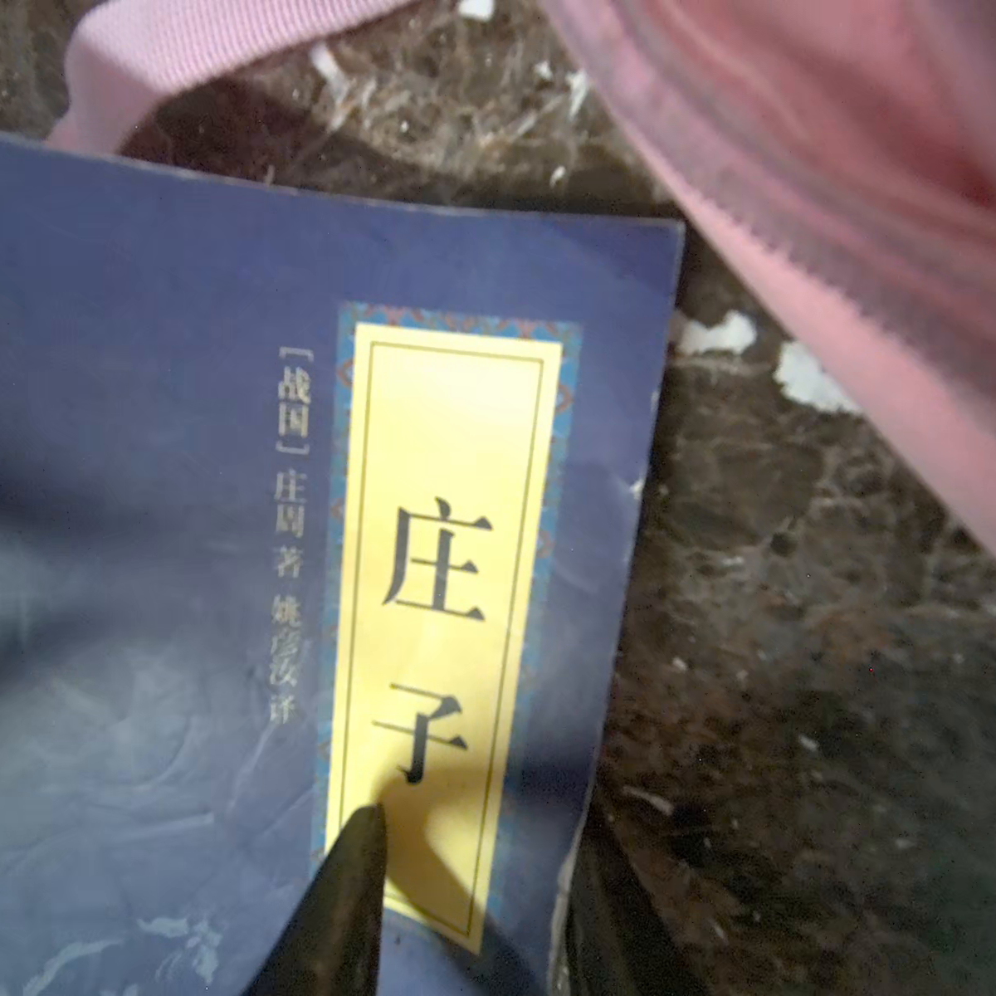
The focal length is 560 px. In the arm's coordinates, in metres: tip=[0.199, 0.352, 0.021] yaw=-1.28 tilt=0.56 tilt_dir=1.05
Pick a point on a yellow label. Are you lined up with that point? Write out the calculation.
Yellow label: pixel (451, 412)
Where the gripper would land: (464, 835)
Offset right in the image ≈ 0.002 m
Offset up in the image ≈ 0.065 m
Image right, in the arm's axes = (cos(yaw), sin(yaw)) = (cos(-1.28), sin(-1.28)) = (0.287, -0.958)
Image up, in the arm's axes = (-sin(yaw), cos(yaw)) = (0.958, 0.287)
Move = offset right · image right + offset up · image up = 0.002 · (0.287, -0.958) + 0.065 · (0.958, 0.287) = (0.063, 0.017) m
Goal = tip + move = (0.199, 0.352) + (0.063, 0.017) = (0.262, 0.369) m
Length of the move = √(0.063² + 0.017²) = 0.065 m
Lined up (within 0.02 m)? 0.065 ≥ 0.02, so no
